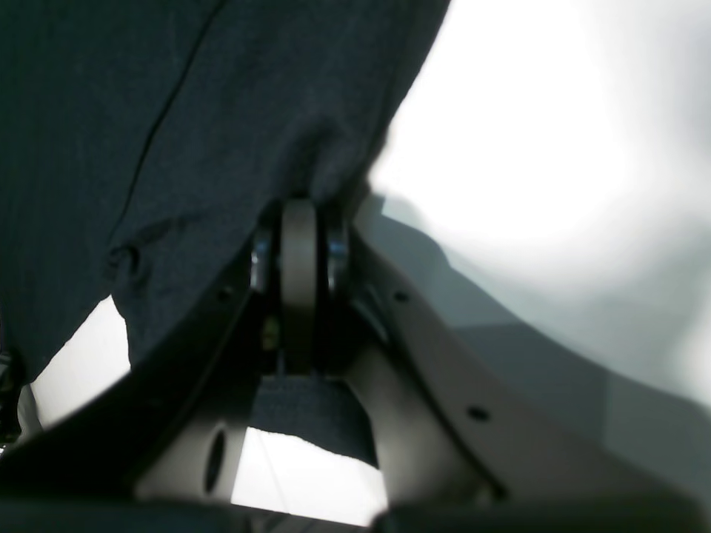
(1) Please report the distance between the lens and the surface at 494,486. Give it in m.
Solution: about 0.05 m
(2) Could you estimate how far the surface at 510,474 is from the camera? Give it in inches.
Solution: about 2 in
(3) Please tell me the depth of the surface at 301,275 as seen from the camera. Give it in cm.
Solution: about 9 cm
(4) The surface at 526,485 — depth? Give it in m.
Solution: about 0.05 m
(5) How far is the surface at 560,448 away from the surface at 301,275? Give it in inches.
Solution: about 2 in
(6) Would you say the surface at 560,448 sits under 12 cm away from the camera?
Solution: yes
